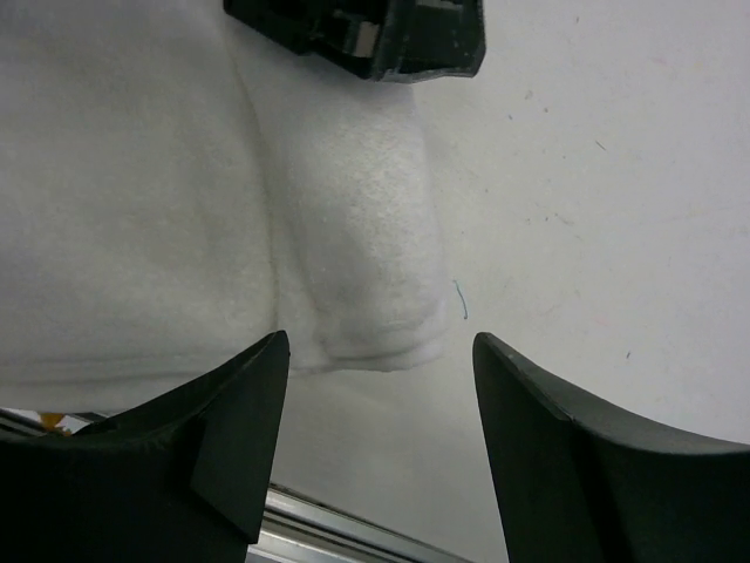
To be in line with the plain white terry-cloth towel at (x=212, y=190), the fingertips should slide 0.073 m left.
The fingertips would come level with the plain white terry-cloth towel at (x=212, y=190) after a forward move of 0.077 m.
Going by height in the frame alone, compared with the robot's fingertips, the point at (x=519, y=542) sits lower.
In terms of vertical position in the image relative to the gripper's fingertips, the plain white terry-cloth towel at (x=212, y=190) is further up.
